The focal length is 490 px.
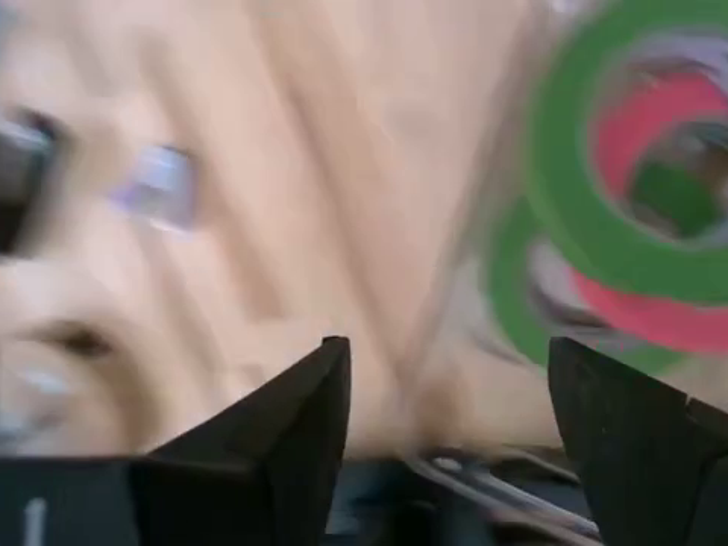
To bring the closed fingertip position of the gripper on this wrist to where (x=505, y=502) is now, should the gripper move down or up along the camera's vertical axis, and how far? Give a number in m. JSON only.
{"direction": "down", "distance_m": 0.131}

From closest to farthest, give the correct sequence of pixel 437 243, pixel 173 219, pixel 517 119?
1. pixel 517 119
2. pixel 437 243
3. pixel 173 219

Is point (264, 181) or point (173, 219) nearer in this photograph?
point (264, 181)

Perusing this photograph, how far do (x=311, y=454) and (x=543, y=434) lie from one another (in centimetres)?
27.3

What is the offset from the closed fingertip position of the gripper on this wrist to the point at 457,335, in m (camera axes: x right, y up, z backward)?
(0.040, -0.020, -0.202)

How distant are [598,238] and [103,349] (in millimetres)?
382

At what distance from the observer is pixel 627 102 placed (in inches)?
7.15

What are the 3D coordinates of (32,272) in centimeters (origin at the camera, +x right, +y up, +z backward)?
(-26.9, 0.1, -42.4)

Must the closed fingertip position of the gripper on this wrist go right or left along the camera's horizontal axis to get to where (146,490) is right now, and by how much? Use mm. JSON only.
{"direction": "left", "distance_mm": 37}

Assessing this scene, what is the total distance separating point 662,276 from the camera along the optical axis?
0.571ft

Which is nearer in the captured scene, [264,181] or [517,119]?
[517,119]

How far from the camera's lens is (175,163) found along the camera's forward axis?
33.7cm

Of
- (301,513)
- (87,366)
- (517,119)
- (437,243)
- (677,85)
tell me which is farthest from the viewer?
(87,366)

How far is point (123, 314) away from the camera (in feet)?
1.325

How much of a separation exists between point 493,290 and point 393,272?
7.0cm

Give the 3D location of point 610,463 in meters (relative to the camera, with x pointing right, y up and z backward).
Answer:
(0.041, -0.031, -0.077)

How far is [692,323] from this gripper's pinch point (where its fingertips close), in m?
0.142

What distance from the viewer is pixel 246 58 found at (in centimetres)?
30.5

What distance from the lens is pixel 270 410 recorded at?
0.237ft

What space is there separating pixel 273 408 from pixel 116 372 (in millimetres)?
383

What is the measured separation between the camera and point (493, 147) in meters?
0.269

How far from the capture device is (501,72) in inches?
10.08

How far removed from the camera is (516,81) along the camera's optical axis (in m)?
0.255

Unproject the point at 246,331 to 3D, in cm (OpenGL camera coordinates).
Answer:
(-8.4, -4.3, -36.7)

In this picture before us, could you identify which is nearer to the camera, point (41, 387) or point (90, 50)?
point (90, 50)

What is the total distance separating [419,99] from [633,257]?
0.153 metres

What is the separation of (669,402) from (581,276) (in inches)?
5.35
